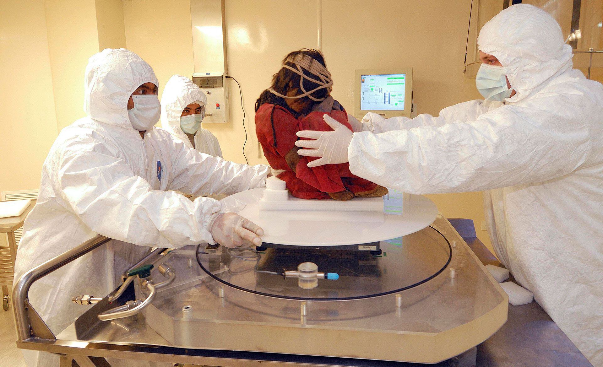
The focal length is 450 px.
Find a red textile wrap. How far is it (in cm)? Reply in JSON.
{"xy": [302, 173], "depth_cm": 154.0}
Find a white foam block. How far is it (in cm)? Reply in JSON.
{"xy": [323, 204], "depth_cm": 154.9}
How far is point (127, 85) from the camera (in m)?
1.648
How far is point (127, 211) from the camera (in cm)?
134.0
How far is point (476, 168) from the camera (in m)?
1.299
